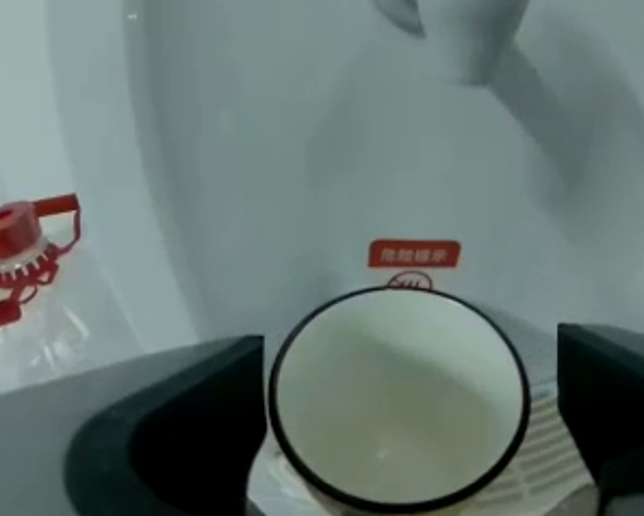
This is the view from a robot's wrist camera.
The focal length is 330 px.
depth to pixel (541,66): 7 cm
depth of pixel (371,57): 7 cm
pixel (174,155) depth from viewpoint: 9 cm
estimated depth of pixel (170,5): 7 cm
